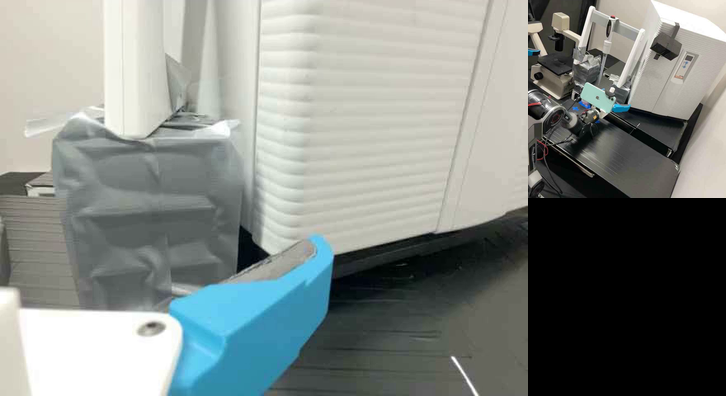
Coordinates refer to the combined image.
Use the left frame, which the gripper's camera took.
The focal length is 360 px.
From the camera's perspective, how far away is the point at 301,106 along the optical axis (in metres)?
0.165

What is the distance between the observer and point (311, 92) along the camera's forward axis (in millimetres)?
163

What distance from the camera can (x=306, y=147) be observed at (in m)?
0.172
